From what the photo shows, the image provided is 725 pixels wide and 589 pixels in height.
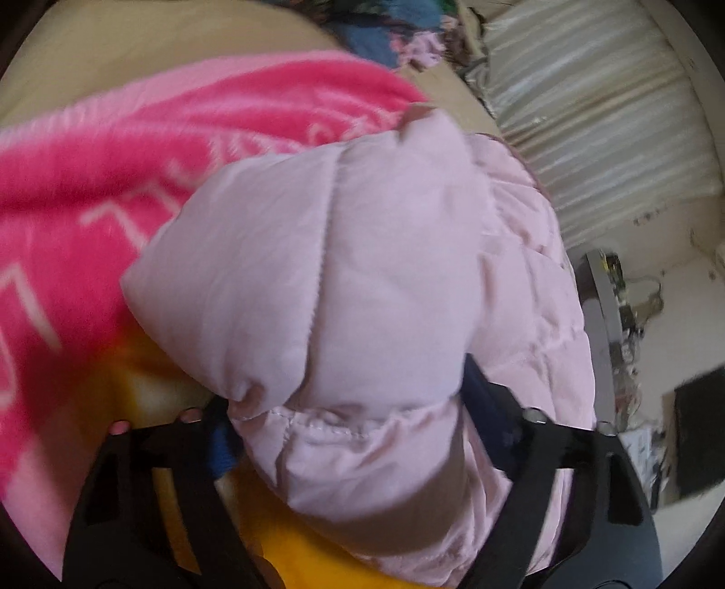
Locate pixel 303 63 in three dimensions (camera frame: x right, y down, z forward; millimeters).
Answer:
(-59, -228, 211)

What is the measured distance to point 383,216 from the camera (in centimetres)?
8.4

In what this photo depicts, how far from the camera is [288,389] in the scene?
0.073 meters

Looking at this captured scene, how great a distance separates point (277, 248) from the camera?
0.251 feet

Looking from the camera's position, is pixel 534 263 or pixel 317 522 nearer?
pixel 317 522

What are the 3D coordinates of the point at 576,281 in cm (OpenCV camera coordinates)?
(216.1, -6.9, 220.6)

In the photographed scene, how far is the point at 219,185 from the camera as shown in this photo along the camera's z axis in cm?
8.8

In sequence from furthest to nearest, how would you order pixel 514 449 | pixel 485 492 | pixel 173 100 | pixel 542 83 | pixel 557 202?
pixel 557 202 → pixel 542 83 → pixel 173 100 → pixel 485 492 → pixel 514 449

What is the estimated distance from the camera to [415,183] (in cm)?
9.3

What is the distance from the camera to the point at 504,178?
0.615 ft

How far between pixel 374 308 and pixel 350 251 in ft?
0.058

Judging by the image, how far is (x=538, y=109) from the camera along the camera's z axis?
1567 millimetres

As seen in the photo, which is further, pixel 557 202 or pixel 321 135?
pixel 557 202

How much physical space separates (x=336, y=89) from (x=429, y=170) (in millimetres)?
228

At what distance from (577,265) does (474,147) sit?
293.3 centimetres

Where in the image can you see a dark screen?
(698, 448)

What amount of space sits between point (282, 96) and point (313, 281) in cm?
21.1

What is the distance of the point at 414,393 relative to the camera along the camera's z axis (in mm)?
80

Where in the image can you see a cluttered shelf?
(611, 290)

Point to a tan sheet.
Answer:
[135,41]
